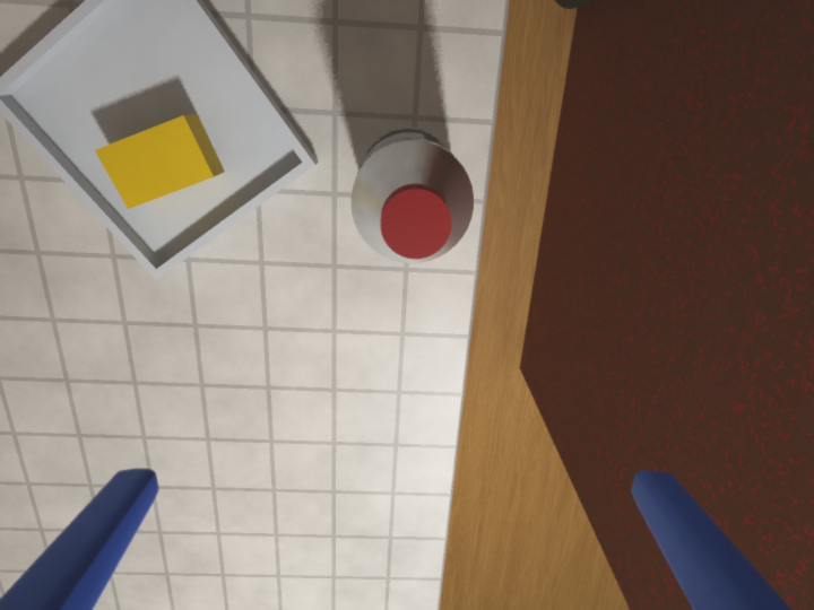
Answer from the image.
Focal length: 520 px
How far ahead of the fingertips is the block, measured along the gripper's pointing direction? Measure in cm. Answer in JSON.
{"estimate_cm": 24.2}

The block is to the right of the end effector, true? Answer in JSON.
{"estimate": false}

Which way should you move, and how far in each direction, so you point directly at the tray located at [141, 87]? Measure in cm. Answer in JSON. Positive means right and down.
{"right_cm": -15.7, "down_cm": -7.4}

